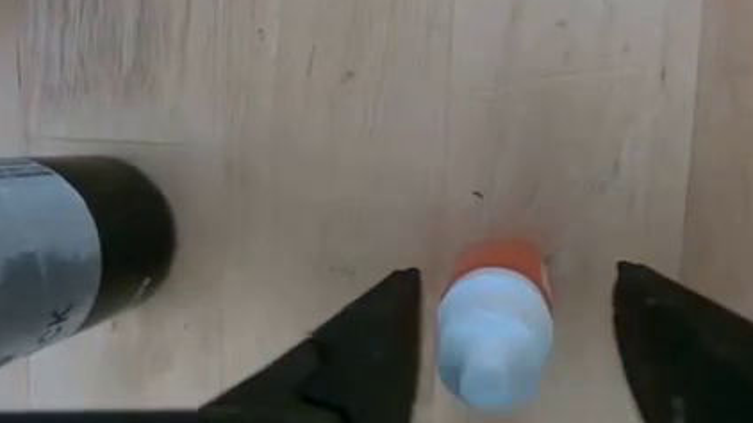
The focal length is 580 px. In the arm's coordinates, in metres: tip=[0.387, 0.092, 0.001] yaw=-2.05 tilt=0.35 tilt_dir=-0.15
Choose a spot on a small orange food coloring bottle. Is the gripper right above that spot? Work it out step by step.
Small orange food coloring bottle: at (495, 338)
Going straight down, the gripper lands at: (513, 279)
Error right in the picture ~ -0.001 m
Error up in the picture ~ -0.002 m
Picture right, in the arm's axes = (cos(yaw), sin(yaw)) = (cos(-2.05), sin(-2.05)) = (-0.461, -0.887)
Picture up, in the arm's axes = (-sin(yaw), cos(yaw)) = (0.887, -0.461)
Move = error right * picture right + error up * picture up = -0.001 * (-0.461, -0.887) + (-0.002) * (0.887, -0.461) = (-0.001, 0.002) m
Goal = tip + move = (0.387, 0.092) + (-0.001, 0.002) = (0.386, 0.094) m
Distance to move = sqrt((-0.001)**2 + 0.002**2) = 0.002 m
Lined up (within 0.02 m)? 0.002 < 0.02, so yes
